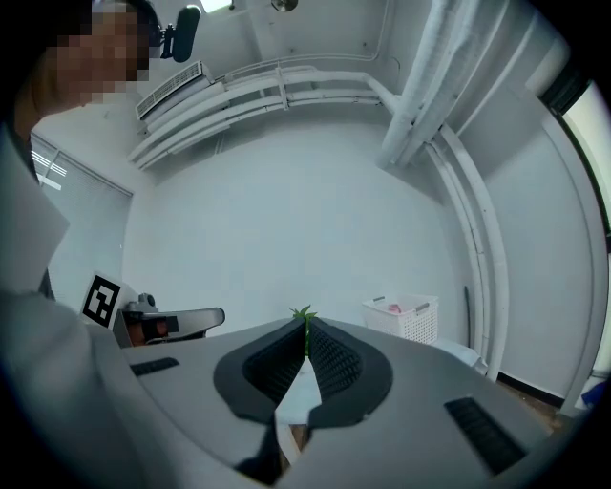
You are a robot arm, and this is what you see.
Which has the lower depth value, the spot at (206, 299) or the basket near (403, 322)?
The basket near (403, 322)
